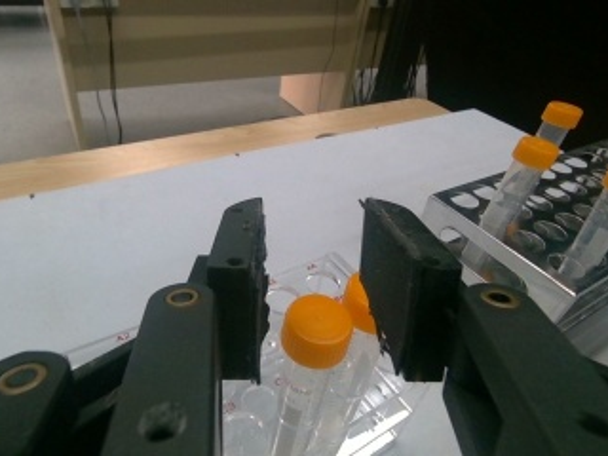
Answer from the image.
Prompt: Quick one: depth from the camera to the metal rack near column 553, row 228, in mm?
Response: 269 mm

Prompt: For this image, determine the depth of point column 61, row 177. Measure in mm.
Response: 399 mm

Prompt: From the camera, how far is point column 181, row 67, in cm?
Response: 148 cm

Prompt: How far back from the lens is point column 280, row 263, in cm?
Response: 32 cm

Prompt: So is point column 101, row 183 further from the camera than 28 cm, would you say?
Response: yep

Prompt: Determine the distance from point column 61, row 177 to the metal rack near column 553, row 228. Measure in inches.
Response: 17 in

